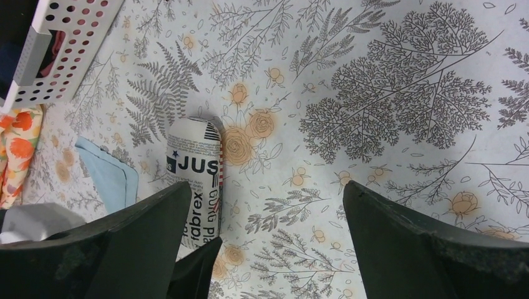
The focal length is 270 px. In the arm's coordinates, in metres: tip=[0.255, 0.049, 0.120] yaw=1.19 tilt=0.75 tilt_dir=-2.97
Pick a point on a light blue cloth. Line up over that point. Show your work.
Light blue cloth: pixel (115, 177)
Spot straight below the gripper: (322, 142)
Gap right in the image: about -0.308 m
Gap up in the image: about -0.081 m
Image right, in the arm's axes = (cos(yaw), sin(yaw)) = (cos(1.19), sin(1.19)) = (0.372, 0.928)
Image up, in the arm's axes = (-sin(yaw), cos(yaw)) = (-0.928, 0.372)
Move = gap right * image right + gap up * image up = -0.308 * (0.372, 0.928) + (-0.081) * (-0.928, 0.372) = (-0.039, -0.316) m
New position = tip + move = (0.255, 0.049) + (-0.039, -0.316) = (0.216, -0.267) m
Distance to move = sqrt((-0.039)^2 + (-0.316)^2) = 0.318 m
Lined up already (within 0.02 m)? 0.318 >= 0.02, so no
